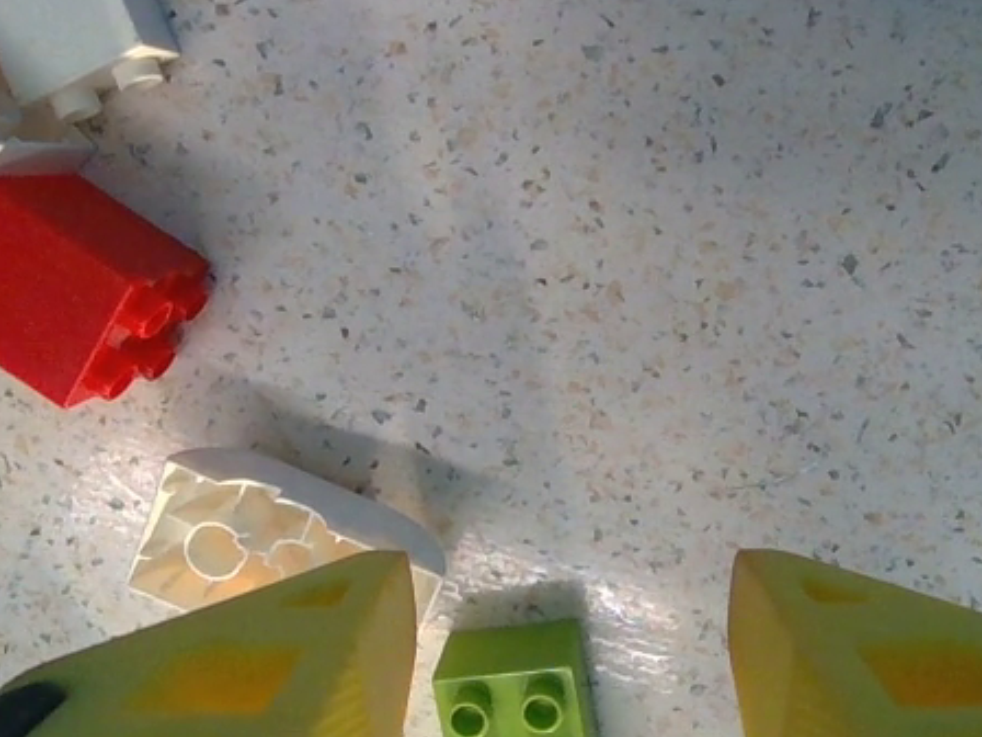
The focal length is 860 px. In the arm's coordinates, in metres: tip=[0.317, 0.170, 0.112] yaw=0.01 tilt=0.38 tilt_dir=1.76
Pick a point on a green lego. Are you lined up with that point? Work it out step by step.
Green lego: at (514, 694)
Going straight down, the gripper lands at: (599, 390)
Gap right in the image ≈ -0.019 m
Gap up in the image ≈ -0.063 m
Image right, in the arm's axes = (cos(yaw), sin(yaw)) = (cos(0.01), sin(0.01)) = (1.000, 0.010)
Image up, in the arm's axes = (-sin(yaw), cos(yaw)) = (-0.010, 1.000)
Move = gap right × image right + gap up × image up = -0.019 × (1.000, 0.010) + (-0.063) × (-0.010, 1.000) = (-0.018, -0.063) m
New position = tip + move = (0.317, 0.170) + (-0.018, -0.063) = (0.299, 0.107) m
Length of the move = √((-0.018)² + (-0.063)²) = 0.066 m
Lined up (within 0.02 m)? 0.066 ≥ 0.02, so no
